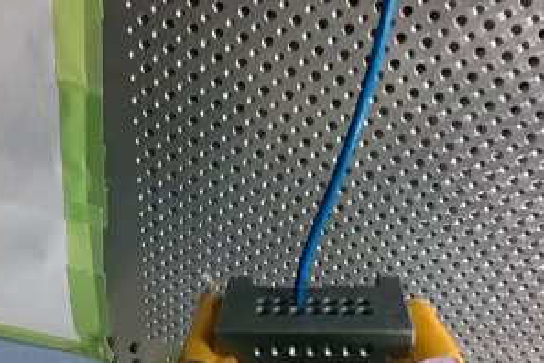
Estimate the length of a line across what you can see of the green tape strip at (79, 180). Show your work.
True size: about 4.1 cm
Edges: (63, 181), (104, 179)
Size in pixels = sqrt((104 - 63)^2 + (181 - 179)^2) = 41 px
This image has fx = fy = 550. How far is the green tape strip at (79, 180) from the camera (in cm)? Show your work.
Distance = focal length * true size / size in pixels = 550 * 4.1 / 41 = 55.0 cm
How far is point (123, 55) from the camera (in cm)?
45.7
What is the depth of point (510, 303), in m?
0.552
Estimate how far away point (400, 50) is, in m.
0.423
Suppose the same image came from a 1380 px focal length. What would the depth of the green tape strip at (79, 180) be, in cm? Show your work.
Distance = focal length * true size / size in pixels = 1380 * 4.1 / 41 = 138.0 cm
